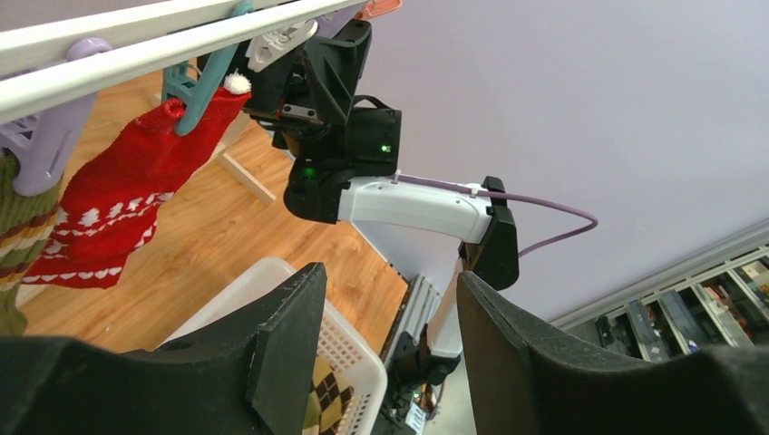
If the lilac plastic clip at column 38, row 136 were pushed straight toward the teal clip at column 193, row 91, which way would it move from the camera's view, right or left?
=> right
From the camera's view, which side of the teal clip at column 193, row 91 faces away from the lilac plastic clip at column 38, row 136, right or left, so a sideways reach there won't hit the lilac plastic clip at column 38, row 136?
=> right
Treating the picture as a map oriented with north at the top, which is further south: the teal clip at column 193, row 91 or the red sock at column 129, row 180?
=> the red sock
Ranked by vertical place in the image, with rank 1 nearest the top edge, which of the teal clip at column 193, row 91 or the red sock at column 129, row 180 has the higher-numbered rank?
=> the red sock
